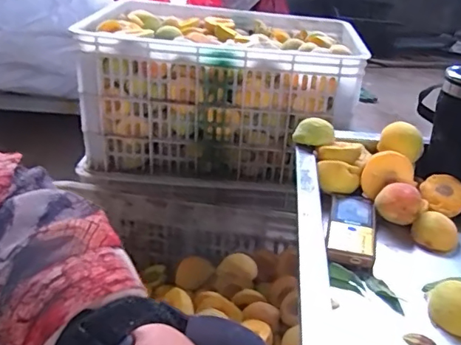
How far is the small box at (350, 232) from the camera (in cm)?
58.9
